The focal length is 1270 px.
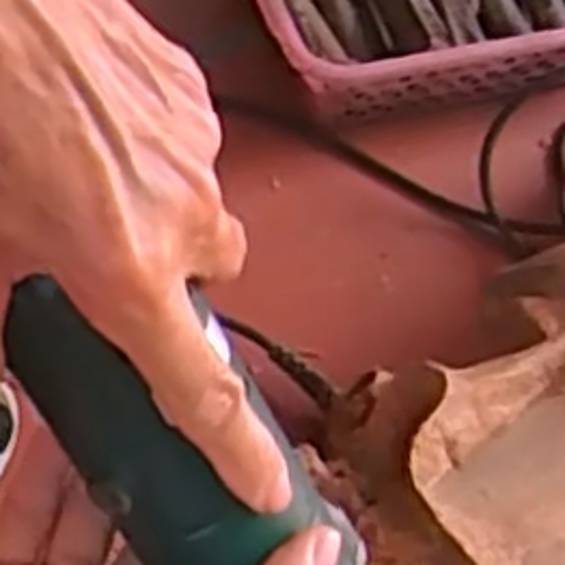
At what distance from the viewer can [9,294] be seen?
0.291 m

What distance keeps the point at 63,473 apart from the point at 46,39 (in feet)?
0.517

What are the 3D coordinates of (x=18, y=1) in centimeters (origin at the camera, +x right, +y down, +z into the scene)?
(-5.4, -5.7, 25.4)

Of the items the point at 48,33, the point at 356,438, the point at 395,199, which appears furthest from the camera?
the point at 395,199

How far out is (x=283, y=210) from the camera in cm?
82.0

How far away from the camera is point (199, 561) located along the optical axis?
0.341 m

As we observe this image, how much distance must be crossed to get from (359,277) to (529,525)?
31.5cm

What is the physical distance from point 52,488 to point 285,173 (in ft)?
1.578

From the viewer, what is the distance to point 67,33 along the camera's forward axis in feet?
0.866

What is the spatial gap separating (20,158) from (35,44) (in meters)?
0.024

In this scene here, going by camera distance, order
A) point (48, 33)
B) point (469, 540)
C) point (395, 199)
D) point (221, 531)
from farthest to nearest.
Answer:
point (395, 199) > point (469, 540) > point (221, 531) > point (48, 33)

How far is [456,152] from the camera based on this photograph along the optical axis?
85.7cm

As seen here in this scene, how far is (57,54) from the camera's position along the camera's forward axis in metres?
0.260

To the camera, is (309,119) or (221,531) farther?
(309,119)

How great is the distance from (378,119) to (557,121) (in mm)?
128

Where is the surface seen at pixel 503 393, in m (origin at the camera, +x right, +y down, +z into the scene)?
(0.096, 0.048, 0.563)

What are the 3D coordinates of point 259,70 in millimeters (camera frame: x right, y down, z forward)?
(-16, -149, 887)

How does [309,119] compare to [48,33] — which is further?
[309,119]

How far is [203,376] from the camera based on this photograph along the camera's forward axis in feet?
0.982

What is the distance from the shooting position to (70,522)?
0.375 metres

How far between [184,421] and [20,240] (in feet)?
0.213

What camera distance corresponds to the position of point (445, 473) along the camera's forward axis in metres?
0.507

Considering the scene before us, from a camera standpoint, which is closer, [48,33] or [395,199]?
[48,33]
